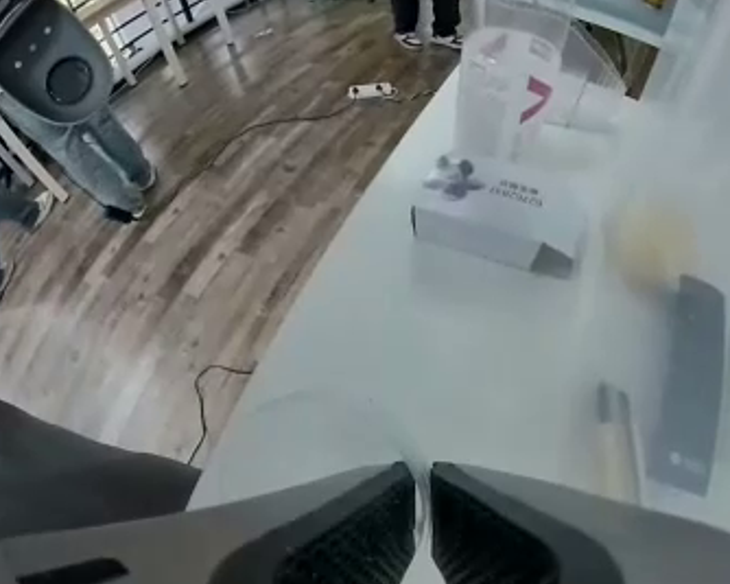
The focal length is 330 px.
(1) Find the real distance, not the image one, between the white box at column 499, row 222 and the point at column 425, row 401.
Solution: Straight line: 121 mm.
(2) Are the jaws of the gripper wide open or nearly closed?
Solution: The jaws of the gripper are nearly closed.
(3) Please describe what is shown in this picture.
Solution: A dark two-jawed gripper reaches over a white table holding a white box, a clear container and several blurred items, with a wood-patterned floor, cables and people's legs visible to the left.
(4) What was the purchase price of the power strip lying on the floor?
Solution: The price of the power strip cannot be determined from the photo.
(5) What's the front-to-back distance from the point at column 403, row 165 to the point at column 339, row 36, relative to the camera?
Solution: I'd say 1906 mm.
